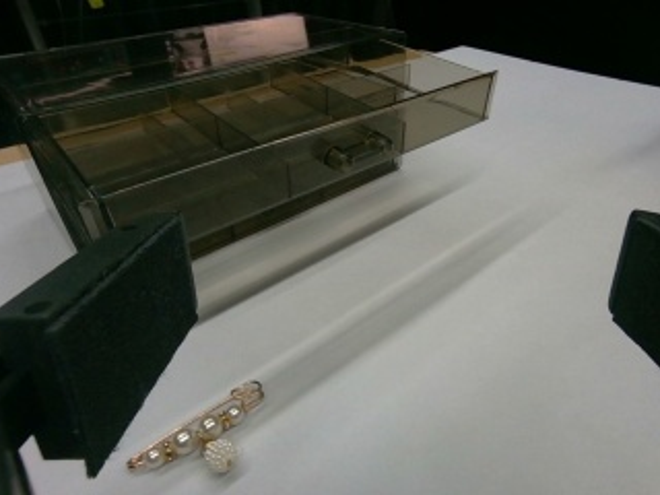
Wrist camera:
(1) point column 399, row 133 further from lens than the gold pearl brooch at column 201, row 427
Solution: yes
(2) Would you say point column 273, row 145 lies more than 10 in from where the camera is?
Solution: no
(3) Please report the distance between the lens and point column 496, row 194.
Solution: 12.8 in
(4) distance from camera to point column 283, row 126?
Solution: 10.5 in
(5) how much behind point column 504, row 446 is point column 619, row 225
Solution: 4.6 in
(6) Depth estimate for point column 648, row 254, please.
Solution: 3.0 in
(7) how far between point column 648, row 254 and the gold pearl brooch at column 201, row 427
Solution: 6.6 in
